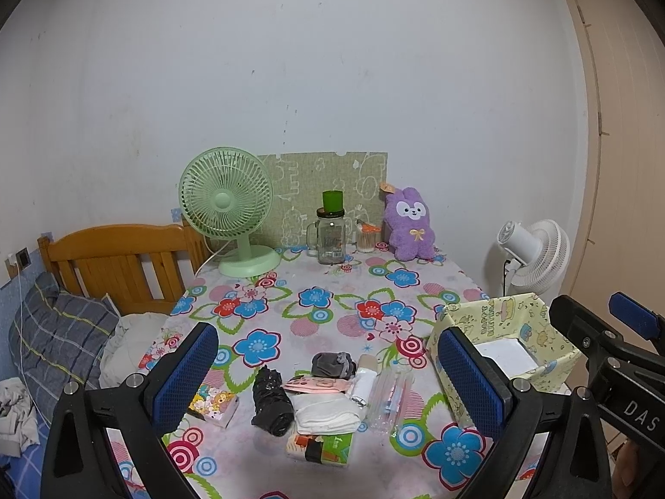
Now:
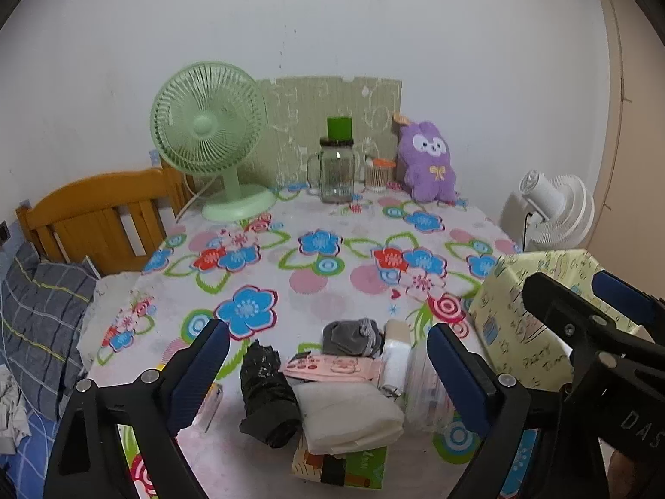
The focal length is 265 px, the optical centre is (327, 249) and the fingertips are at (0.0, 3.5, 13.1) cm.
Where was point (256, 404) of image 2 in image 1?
[263, 405]
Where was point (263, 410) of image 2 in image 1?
[268, 408]
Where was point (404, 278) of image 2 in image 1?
[379, 324]
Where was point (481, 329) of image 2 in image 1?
[435, 361]
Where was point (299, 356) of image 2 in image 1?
[295, 378]
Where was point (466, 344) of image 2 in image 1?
[424, 373]
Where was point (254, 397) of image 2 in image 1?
[262, 402]
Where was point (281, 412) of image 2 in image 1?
[280, 408]
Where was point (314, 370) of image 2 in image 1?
[305, 385]
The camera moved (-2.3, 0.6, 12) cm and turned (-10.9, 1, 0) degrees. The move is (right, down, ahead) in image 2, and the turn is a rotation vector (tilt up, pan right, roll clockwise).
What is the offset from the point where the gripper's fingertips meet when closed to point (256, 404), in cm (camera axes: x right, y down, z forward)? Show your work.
In image 1: (263, 405)
Lens distortion: too large to triangulate
Depth ≈ 18.9 cm
Right of the camera ≈ -5.9 cm
Down from the camera ≈ 13.0 cm
From the fingertips = (right, down, depth) - fingertips = (-5.9, 13.0, 18.9) - (0.0, 3.5, 13.1) = (-5.9, 9.5, 5.8) cm
Between the fingers? no
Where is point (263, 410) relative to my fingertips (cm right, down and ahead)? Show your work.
In image 1: (268, 408)
Lens distortion: too large to triangulate
Depth ≈ 17.5 cm
Right of the camera ≈ -5.0 cm
Down from the camera ≈ 12.6 cm
From the fingertips = (right, down, depth) - fingertips = (-5.0, 12.6, 17.5) - (0.0, 3.5, 13.1) = (-5.0, 9.1, 4.4) cm
Between the fingers? no
